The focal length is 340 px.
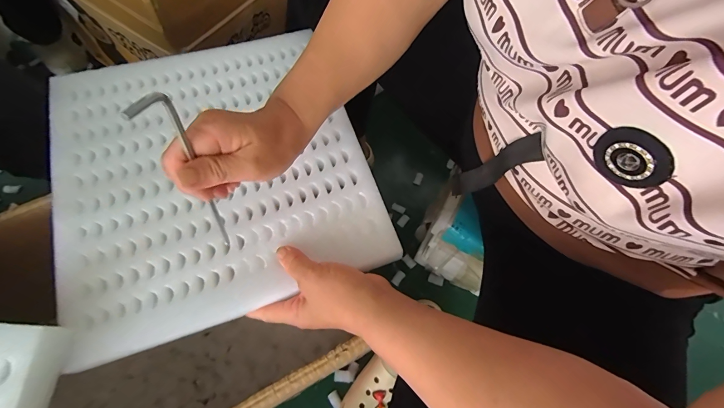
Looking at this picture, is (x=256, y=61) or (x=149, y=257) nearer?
(x=149, y=257)

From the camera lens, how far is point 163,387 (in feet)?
1.751

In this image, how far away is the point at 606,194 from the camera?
0.185m

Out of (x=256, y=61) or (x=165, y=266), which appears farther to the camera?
(x=256, y=61)

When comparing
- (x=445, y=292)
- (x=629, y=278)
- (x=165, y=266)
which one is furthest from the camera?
(x=445, y=292)

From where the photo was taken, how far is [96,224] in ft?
1.144

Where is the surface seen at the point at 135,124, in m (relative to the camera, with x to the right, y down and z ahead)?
(-0.262, -0.092, 0.392)

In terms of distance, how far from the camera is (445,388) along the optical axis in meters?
0.219

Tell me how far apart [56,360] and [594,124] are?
0.436 metres

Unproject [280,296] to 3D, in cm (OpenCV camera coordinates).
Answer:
(-8.0, 9.1, 33.3)

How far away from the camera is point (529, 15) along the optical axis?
20.1 centimetres

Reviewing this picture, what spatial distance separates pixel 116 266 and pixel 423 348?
1.007ft

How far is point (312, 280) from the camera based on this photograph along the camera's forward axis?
29.8cm

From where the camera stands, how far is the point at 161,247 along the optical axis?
1.135 feet

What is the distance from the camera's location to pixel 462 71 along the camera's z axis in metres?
0.670

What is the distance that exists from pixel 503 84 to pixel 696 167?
14.7 centimetres

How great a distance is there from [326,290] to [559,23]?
0.245 metres

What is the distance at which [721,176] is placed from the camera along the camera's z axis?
135 millimetres

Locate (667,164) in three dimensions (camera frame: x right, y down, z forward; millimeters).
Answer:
(137, -18, 152)

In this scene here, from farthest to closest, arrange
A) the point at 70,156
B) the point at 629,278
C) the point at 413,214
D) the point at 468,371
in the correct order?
1. the point at 413,214
2. the point at 70,156
3. the point at 629,278
4. the point at 468,371

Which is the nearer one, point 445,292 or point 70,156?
point 70,156

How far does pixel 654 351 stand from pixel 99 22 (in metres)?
0.996

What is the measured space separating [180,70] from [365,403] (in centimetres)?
55.2
